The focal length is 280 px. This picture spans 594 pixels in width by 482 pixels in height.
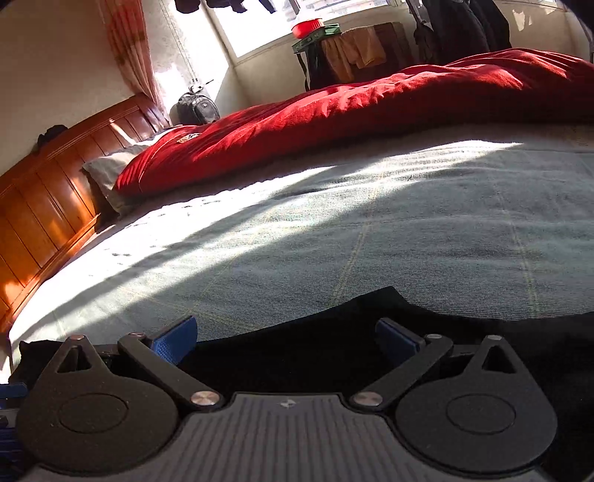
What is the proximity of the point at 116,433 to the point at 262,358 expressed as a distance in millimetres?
162

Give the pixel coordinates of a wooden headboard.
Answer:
[45,193]

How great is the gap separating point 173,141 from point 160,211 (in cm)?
47.7

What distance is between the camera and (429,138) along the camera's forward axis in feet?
1.424

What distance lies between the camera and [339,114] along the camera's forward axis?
0.528 meters

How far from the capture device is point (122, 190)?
3.445 feet

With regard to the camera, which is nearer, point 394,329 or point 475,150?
point 394,329

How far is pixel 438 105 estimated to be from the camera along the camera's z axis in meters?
0.427

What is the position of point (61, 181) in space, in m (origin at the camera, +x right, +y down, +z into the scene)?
(-1.088, -0.347, 0.957)

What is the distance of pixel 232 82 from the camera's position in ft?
7.169

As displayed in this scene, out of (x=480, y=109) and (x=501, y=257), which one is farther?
(x=480, y=109)

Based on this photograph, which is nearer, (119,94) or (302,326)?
(302,326)

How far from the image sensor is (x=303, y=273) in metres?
0.274

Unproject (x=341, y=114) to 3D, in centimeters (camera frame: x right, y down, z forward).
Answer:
(11.2, -29.6, 52.6)

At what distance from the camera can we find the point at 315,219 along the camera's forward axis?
35.7 centimetres

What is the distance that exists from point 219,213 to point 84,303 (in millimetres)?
357

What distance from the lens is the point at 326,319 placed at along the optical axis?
19.1 cm

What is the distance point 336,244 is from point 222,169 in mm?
535
